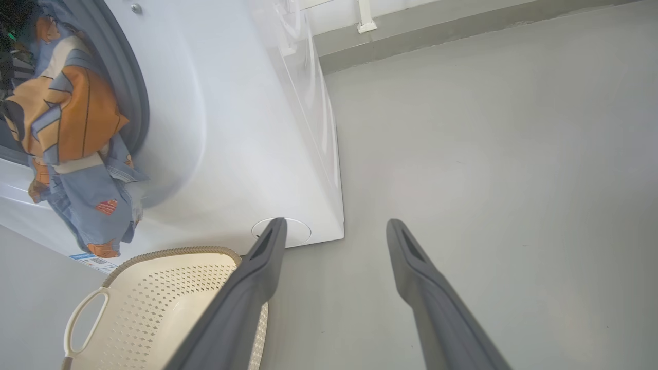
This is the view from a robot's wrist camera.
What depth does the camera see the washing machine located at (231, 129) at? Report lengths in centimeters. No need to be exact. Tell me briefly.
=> The estimated depth of the washing machine located at (231, 129) from the camera is 27 centimeters.
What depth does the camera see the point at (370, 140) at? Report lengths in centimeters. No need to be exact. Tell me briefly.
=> The estimated depth of the point at (370, 140) from the camera is 61 centimeters.
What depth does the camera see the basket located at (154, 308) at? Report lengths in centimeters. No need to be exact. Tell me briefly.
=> The estimated depth of the basket located at (154, 308) from the camera is 47 centimeters.
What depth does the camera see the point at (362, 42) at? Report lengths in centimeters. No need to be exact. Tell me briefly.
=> The estimated depth of the point at (362, 42) from the camera is 81 centimeters.
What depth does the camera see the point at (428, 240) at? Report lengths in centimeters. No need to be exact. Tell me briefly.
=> The estimated depth of the point at (428, 240) from the camera is 43 centimeters.
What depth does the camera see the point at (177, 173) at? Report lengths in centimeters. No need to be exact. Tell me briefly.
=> The estimated depth of the point at (177, 173) from the camera is 34 centimeters.
